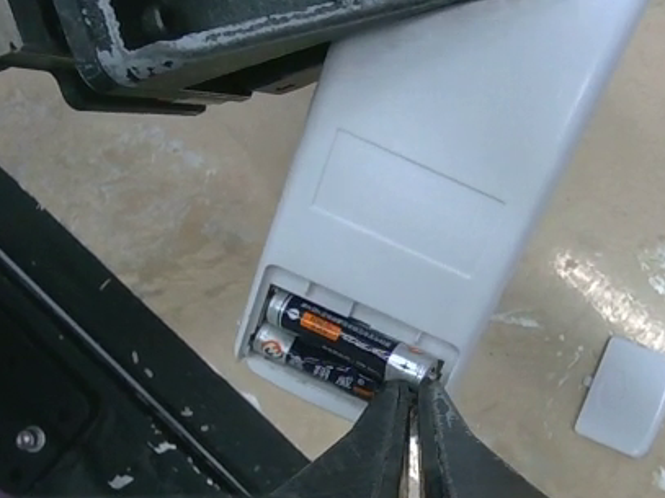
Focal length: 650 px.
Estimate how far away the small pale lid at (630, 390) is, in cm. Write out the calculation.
Actual span ≈ 4.8 cm
Edge pixels: (609, 445), (648, 348)
Apparent span = √((648 − 609)² + (445 − 348)²) = 105 px
Depth = focal length × actual span / apparent span = 650 × 4.8 / 105 = 29.7 cm
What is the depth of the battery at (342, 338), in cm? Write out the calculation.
Actual span ≈ 4.0 cm
Edge pixels: (266, 305), (429, 377)
Apparent span = √((429 − 266)² + (377 − 305)²) = 178 px
Depth = focal length × actual span / apparent span = 650 × 4.0 / 178 = 14.6 cm
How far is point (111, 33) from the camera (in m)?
0.10
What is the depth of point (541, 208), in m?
0.13
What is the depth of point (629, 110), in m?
0.30
